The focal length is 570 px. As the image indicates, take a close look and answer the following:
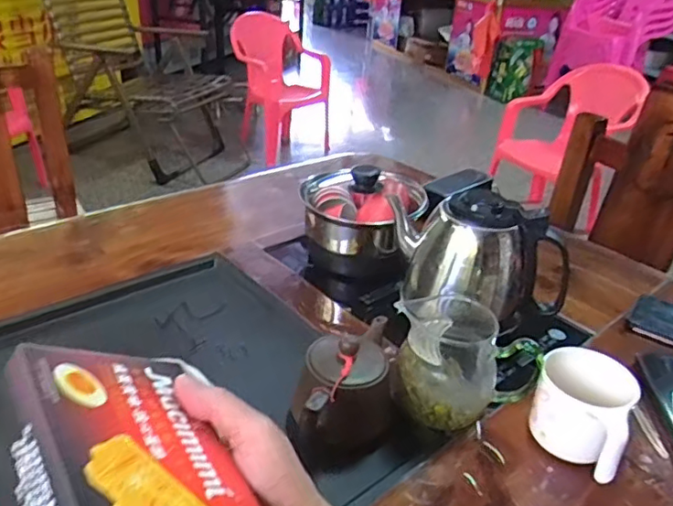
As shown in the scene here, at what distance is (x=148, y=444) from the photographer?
27.6cm

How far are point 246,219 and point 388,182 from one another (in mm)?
216

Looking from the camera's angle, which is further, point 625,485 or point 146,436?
point 625,485

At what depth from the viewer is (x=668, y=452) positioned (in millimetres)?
499

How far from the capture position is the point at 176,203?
866 millimetres

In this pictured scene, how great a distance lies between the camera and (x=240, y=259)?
73.8cm

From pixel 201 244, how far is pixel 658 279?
61.8 centimetres

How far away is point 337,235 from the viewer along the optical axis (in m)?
0.72

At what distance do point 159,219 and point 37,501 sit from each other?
23.94 inches

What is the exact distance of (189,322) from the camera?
25.27 inches

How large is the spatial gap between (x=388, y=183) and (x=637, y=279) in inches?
14.22

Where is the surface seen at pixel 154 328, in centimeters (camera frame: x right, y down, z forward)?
(-20.2, 8.4, 62.8)

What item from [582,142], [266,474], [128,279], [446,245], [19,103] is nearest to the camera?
[266,474]

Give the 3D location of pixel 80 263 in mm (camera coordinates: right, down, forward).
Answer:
(-316, 12, 697)

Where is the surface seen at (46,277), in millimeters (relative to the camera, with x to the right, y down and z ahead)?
(-341, 29, 663)

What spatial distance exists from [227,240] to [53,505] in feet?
1.84

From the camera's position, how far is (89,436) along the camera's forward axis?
25.4 centimetres

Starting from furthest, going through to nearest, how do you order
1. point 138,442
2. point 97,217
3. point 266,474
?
1. point 97,217
2. point 266,474
3. point 138,442

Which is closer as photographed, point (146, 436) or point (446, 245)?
point (146, 436)

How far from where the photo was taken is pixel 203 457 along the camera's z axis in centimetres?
29.3

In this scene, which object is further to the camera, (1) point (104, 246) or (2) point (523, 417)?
(1) point (104, 246)

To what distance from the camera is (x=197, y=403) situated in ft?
1.04

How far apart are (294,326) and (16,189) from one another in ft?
3.78
